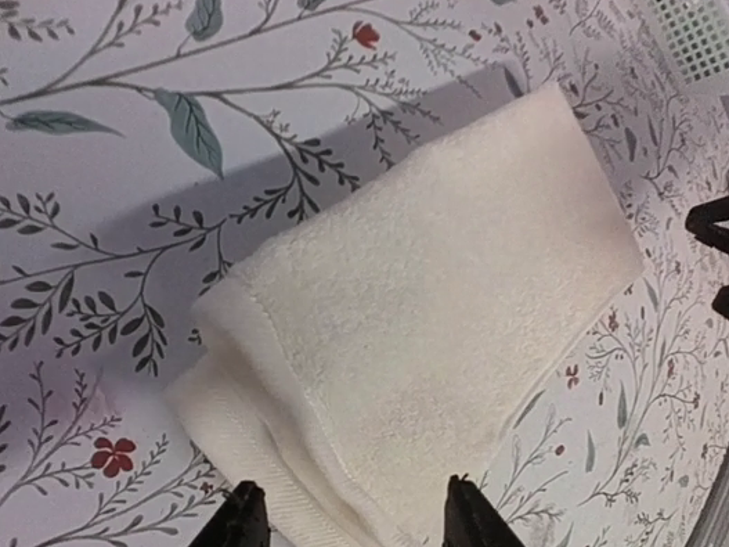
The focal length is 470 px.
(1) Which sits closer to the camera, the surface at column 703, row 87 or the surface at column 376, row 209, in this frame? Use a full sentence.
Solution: Of the surface at column 703, row 87 and the surface at column 376, row 209, the camera is closer to the surface at column 376, row 209.
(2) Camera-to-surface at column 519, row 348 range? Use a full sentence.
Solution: As far as I can tell, the surface at column 519, row 348 is 7.9 inches from the camera.
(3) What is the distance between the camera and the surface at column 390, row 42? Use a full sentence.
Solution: The estimated depth of the surface at column 390, row 42 from the camera is 8.2 inches.
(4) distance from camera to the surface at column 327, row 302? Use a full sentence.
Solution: Measured from the camera, the surface at column 327, row 302 is 5.4 inches away.
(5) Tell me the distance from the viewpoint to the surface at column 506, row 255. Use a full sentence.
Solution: The camera depth at the surface at column 506, row 255 is 7.7 inches.
